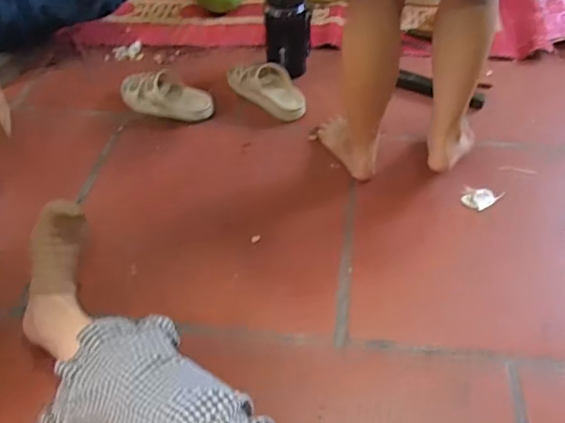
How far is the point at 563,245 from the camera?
0.899 meters

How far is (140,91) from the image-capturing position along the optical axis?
1179 mm

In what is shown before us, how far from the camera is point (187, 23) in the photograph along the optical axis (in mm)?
1479

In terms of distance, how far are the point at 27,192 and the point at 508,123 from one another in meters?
0.987

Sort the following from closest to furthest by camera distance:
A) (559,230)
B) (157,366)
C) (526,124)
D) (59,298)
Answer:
(157,366) → (59,298) → (559,230) → (526,124)

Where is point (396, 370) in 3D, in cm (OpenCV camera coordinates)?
(16.7, 23.3, 75.6)

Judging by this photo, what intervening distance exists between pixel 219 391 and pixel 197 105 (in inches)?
30.25

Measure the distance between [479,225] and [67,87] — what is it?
1.001 metres

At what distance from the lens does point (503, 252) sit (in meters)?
0.889

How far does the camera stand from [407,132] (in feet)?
3.702

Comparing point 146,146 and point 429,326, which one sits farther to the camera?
point 146,146

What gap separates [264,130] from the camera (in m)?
1.139

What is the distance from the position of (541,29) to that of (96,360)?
131.1 cm

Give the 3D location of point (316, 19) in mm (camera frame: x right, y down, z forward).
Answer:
(101, -553, 1521)

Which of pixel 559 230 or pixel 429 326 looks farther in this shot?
pixel 559 230

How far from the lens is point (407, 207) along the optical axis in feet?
3.374

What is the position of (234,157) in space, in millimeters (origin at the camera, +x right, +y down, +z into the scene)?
(-97, -111, 1084)

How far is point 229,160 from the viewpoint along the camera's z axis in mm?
1077

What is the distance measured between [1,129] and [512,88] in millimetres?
1042

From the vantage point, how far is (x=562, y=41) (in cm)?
128.2

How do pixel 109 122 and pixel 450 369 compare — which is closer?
pixel 450 369

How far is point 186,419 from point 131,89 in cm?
87.2

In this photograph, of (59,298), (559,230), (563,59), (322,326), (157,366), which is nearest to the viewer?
(157,366)
